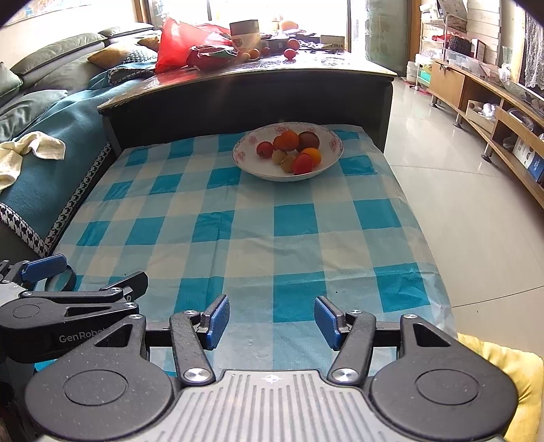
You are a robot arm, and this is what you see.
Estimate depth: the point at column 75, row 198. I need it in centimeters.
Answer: 39.3 cm
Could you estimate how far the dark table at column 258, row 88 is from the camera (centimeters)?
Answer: 41.0 cm
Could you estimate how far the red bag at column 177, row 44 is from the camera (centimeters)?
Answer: 57.5 cm
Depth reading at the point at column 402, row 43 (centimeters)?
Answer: 180.3 cm
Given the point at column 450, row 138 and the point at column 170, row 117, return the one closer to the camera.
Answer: the point at column 170, row 117
